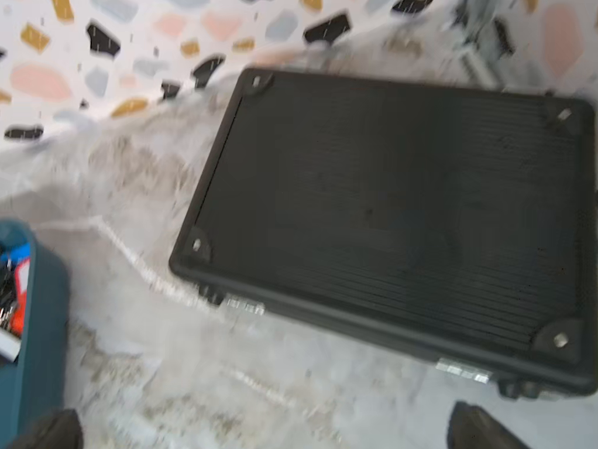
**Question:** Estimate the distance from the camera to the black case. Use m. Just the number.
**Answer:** 0.293

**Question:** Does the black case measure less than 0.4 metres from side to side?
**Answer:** Yep.

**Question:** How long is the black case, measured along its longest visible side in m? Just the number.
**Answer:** 0.289

